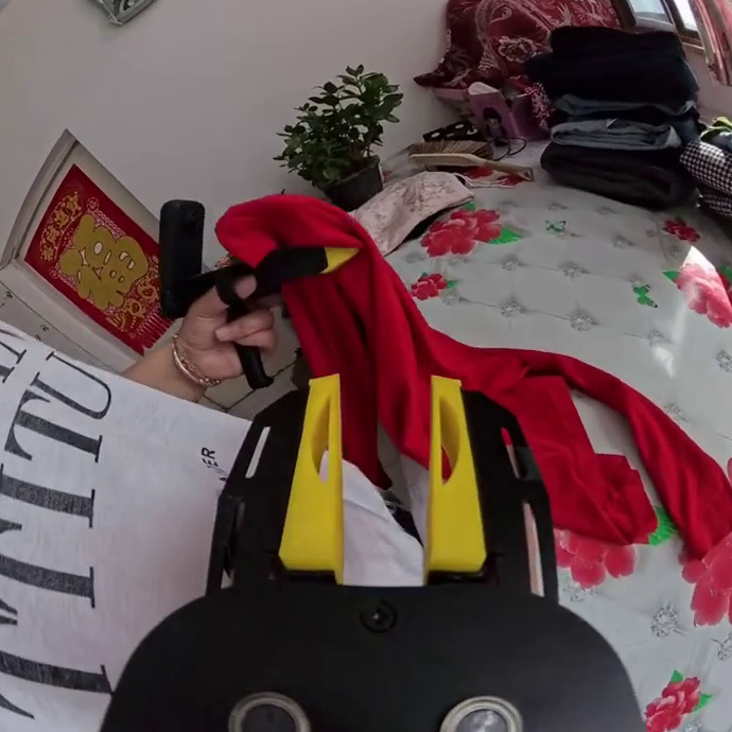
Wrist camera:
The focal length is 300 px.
**Tell me if the point at (525,240) is beyond 50 inches from the camera.**
No.

**From this vantage point, how far off is the point at (616,295)?**
About 15.9 inches.

**What is the depth value of the point at (558,176)?**
About 24.5 inches.

**Tell me how far it is between the point at (616,295) and the point at (277,631).**
About 24.0 inches.

**Depth ordering question: the point at (506,246) in front of the point at (234,633) relative to the camera?**
No.

**How far from the point at (525,240) is the point at (506,246)?**
About 1.9 inches.

**How far into the scene is the point at (475,279), counting from the camera?**
About 23.2 inches.

**does the point at (277,631) exceed 3.5 inches in distance from the camera**
No.

